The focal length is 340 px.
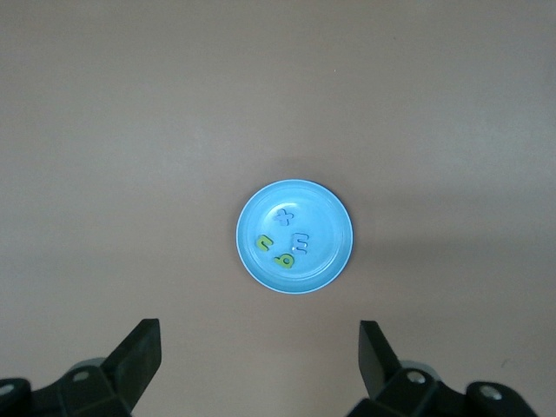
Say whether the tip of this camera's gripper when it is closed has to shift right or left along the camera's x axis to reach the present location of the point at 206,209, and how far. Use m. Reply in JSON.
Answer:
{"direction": "left", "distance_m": 0.124}

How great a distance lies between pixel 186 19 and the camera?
0.572 meters

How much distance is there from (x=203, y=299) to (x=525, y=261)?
0.577m

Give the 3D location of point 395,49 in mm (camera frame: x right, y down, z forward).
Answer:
(191, -270, 556)

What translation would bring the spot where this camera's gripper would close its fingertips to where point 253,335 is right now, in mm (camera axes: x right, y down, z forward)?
(-41, 170, 466)

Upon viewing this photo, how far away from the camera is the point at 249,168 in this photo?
0.595 m

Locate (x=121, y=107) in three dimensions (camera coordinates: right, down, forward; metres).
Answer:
(-0.285, -0.187, 0.597)

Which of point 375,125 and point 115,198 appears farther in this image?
point 115,198

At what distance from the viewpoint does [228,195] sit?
603 mm

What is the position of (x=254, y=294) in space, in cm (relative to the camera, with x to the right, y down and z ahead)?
(-4.8, 15.1, 62.1)

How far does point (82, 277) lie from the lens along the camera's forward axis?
0.640 m

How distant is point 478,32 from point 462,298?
0.449 m

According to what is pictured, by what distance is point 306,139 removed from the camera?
1.911 feet

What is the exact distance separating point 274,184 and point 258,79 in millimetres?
184

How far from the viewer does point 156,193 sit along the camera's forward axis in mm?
611

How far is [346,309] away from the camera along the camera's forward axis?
612 mm

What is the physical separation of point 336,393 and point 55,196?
0.644m

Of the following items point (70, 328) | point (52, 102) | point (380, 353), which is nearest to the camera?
point (380, 353)

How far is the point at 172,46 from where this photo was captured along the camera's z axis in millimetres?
579

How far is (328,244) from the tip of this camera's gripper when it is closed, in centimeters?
44.1

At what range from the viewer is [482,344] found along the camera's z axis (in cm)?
60.3

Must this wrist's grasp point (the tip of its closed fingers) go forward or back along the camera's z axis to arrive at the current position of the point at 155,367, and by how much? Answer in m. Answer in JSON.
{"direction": "back", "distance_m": 0.021}

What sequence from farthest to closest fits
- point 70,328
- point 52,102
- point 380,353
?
point 70,328 → point 52,102 → point 380,353

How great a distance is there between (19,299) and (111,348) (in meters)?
0.204

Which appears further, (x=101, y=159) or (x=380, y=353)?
(x=101, y=159)

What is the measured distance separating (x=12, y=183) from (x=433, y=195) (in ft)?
2.519

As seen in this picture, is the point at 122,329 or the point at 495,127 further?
the point at 122,329
